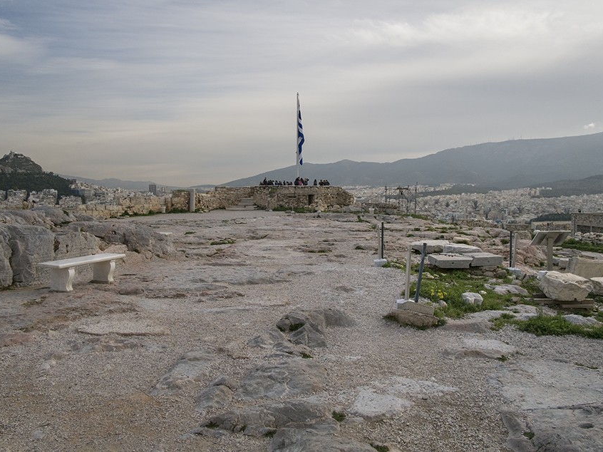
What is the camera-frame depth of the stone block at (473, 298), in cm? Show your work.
Edge pixels: (461, 298), (483, 300)
Real span across the line of sight ≈ 36.9 cm
Span in the image = √((483 - 461)² + (300 - 298)²) = 22 px
Focal length ≈ 480 px
Distance = focal length · real span / span in the image = 480 · 36.9 / 22 = 805.1 cm
